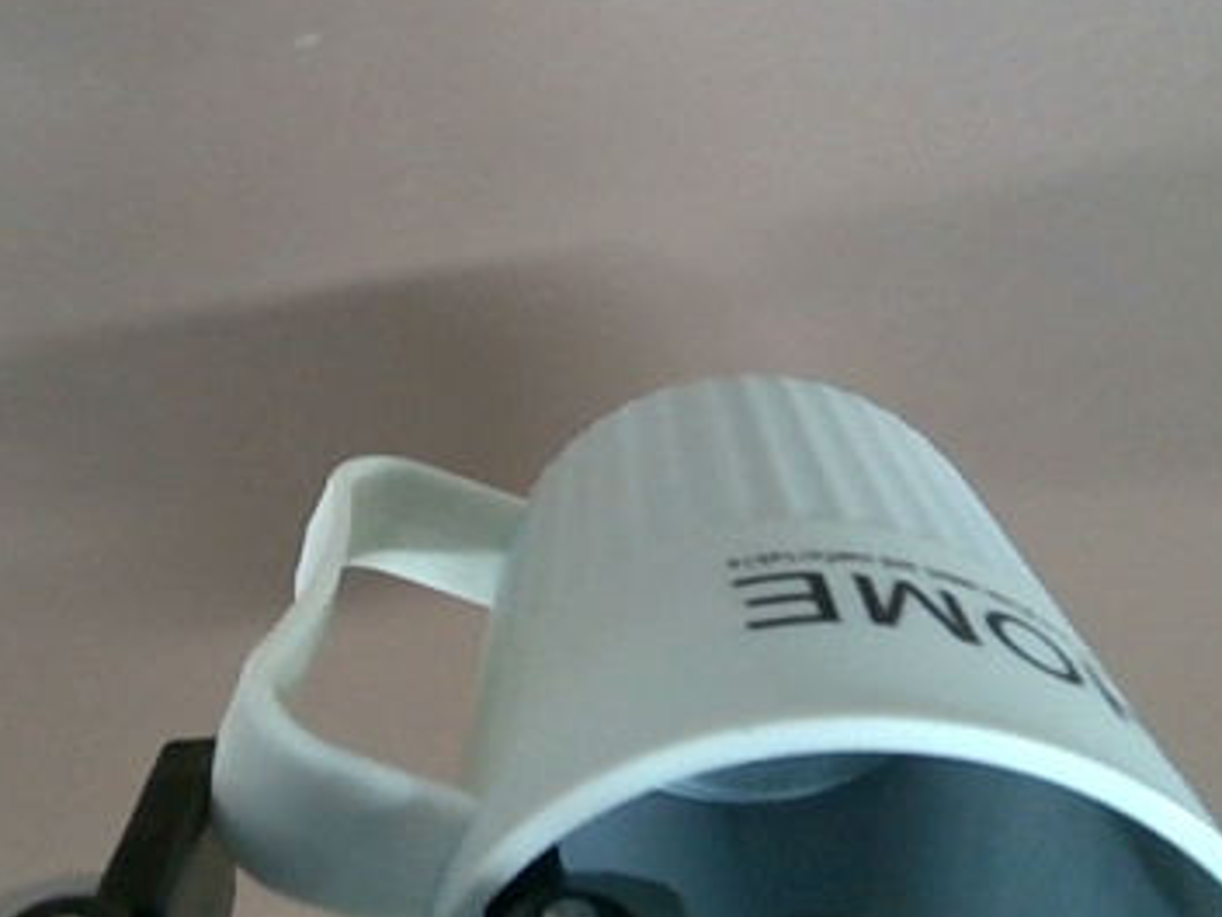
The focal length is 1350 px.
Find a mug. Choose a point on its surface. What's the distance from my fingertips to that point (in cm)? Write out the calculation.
Where the fingertips would meet: at (354, 807), depth ≈ 16.4 cm
Mug: at (786, 692), depth ≈ 11.9 cm
Ahead = object depth - fingertip depth = 11.9 - 16.4 = -4.5 cm
Right of the fingertips ≈ 4.1 cm
Down from the fingertips ≈ -2.7 cm
Total distance = √(ahead² + right² + down²) = √((-4.5)² + 4.1² + (-2.7)²) = 6.7 cm
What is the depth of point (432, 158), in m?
0.312
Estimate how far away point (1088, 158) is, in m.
0.307
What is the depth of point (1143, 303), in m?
0.319
